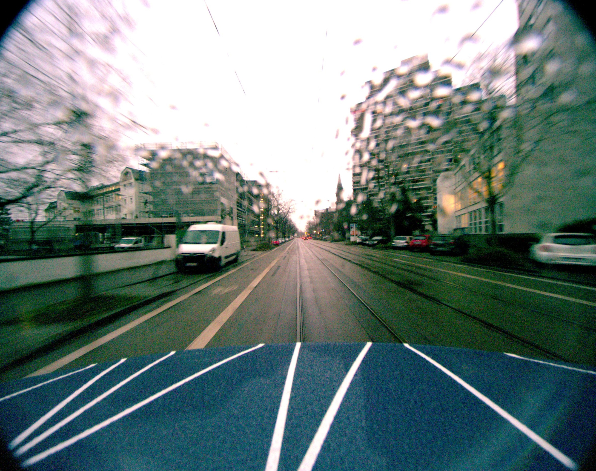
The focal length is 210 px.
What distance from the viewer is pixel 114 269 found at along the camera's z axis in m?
10.1

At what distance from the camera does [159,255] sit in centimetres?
1334

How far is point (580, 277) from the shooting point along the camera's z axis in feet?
24.5

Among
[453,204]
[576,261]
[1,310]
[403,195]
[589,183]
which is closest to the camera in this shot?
[1,310]

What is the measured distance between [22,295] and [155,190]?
4638cm

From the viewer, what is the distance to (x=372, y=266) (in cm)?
1098

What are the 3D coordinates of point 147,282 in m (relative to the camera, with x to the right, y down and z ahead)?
(-6.07, 1.77, 8.38)

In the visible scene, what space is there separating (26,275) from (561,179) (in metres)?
31.9

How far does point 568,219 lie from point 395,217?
52.1ft

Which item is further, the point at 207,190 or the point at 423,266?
the point at 207,190

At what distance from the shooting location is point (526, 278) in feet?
25.2

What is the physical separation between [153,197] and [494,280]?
54907 millimetres

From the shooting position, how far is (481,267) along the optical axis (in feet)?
32.2

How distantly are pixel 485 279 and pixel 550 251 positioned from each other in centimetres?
354

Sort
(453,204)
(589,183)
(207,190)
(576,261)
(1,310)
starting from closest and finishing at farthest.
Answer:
1. (1,310)
2. (576,261)
3. (589,183)
4. (453,204)
5. (207,190)

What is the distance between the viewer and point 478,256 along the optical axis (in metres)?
10.5

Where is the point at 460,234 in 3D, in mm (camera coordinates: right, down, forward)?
(20212, -437, 26267)

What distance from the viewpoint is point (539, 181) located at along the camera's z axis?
17.2 metres

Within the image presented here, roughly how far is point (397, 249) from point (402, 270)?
557 inches

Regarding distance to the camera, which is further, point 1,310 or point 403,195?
point 403,195

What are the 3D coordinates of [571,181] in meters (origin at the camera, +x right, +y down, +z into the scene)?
(21.40, -4.39, 16.44)

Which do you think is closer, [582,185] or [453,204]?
[582,185]

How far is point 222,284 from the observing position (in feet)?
25.9
